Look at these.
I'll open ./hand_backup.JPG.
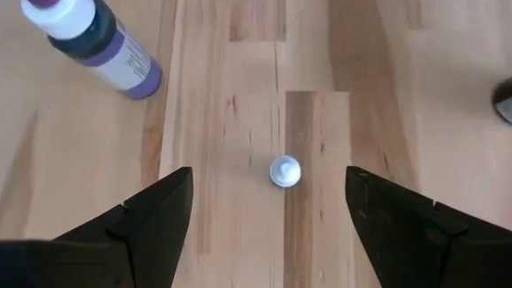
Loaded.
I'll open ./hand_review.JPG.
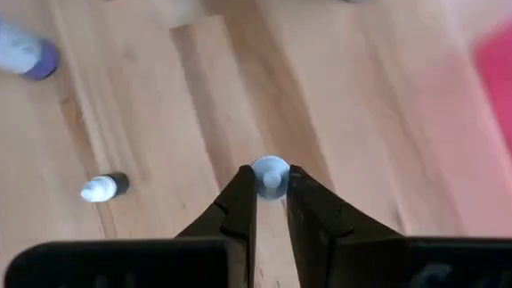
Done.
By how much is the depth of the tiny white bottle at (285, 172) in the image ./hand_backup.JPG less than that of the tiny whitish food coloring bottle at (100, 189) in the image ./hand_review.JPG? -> 3.7 centimeters
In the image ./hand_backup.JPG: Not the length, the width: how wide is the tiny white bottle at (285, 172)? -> 1.8 centimeters
